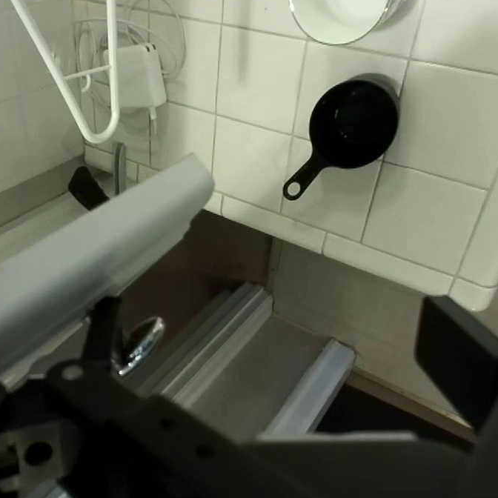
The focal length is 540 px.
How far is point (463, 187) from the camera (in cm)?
57.5
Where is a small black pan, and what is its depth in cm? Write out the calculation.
Position in the image: (356, 115)
Edges: (318, 100), (351, 168)
Size in pixels = √((351 - 318)² + (168 - 100)²) = 76 px
True size ≈ 8.1 cm
Depth = focal length × true size / size in pixels = 540 × 8.1 / 76 = 57.6 cm
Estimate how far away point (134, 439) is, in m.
0.088
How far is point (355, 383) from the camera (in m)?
2.071
